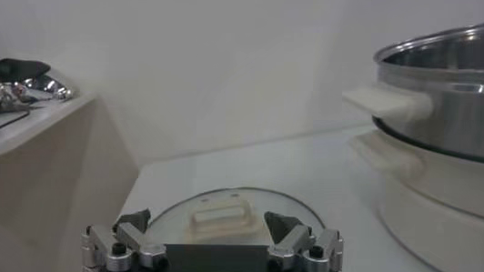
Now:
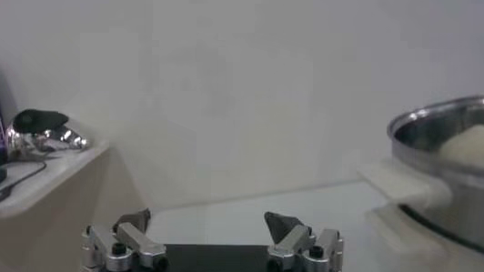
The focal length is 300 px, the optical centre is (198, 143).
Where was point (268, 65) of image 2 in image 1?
[256, 9]
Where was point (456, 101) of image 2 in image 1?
[442, 34]
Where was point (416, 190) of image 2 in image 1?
[399, 103]
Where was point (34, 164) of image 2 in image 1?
[16, 113]
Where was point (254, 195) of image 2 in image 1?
[241, 144]
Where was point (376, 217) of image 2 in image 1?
[358, 142]
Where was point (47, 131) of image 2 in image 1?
[28, 80]
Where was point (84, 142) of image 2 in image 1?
[68, 92]
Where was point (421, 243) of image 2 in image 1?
[401, 158]
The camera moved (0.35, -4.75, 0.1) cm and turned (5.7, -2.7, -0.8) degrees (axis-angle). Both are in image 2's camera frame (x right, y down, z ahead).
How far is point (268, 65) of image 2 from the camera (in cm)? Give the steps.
In image 1: (256, 9)
Lens distortion: small
Corrected for the turn = (256, 9) rotated by (-5.7, 2.7, 0.8) degrees = (270, 43)
Shift in y = 43 − 65 = -22 px
Pixels from centre = 43 − 143 = -100 px
Depth = (focal length × move down − pixels from centre × move ahead) / shift = (300 × (-4.75) − (-100) × 0.1) / (-22) = (-1425 − (-10)) / (-22) = -1415 / (-22) = 64.3 cm
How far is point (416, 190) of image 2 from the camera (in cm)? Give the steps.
In image 1: (399, 103)
Lens distortion: small
Corrected for the turn = (399, 103) rotated by (-5.7, 2.7, 0.8) degrees = (419, 135)
Shift in y = 135 − 190 = -55 px
Pixels from centre = 135 − 143 = -8 px
Depth = (focal length × move down − pixels from centre × move ahead) / shift = (300 × (-4.75) − (-8) × 0.1) / (-55) = (-1425 − (-0.8)) / (-55) = -1424.2 / (-55) = 25.9 cm
